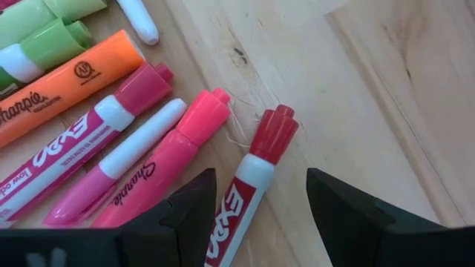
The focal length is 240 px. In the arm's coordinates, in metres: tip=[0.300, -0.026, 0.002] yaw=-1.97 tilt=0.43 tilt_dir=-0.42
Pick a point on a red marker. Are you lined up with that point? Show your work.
Red marker: at (256, 170)
Spot straight below the gripper: (260, 174)
Gap right in the picture ≈ -0.002 m
Gap up in the picture ≈ 0.002 m
Picture right, in the arm's axes = (cos(yaw), sin(yaw)) = (cos(-1.97), sin(-1.97)) = (-0.389, -0.921)
Picture up, in the arm's axes = (-sin(yaw), cos(yaw)) = (0.921, -0.389)
Move = gap right * picture right + gap up * picture up = -0.002 * (-0.389, -0.921) + 0.002 * (0.921, -0.389) = (0.003, 0.001) m
Goal = tip + move = (0.300, -0.026) + (0.003, 0.001) = (0.303, -0.025) m
Length of the move = sqrt(0.003^2 + 0.001^2) = 0.003 m
Lined up (within 0.02 m)? 0.003 < 0.02, so yes
